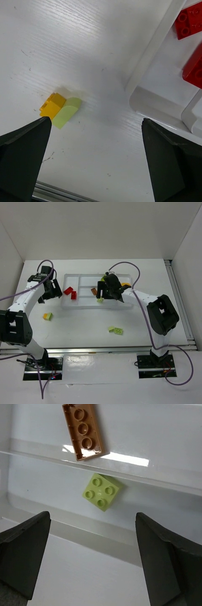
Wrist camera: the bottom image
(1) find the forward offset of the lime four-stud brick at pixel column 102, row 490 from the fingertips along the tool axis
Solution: 44 mm from the fingertips.
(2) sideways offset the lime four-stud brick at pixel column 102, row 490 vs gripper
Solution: That's 9 mm right.
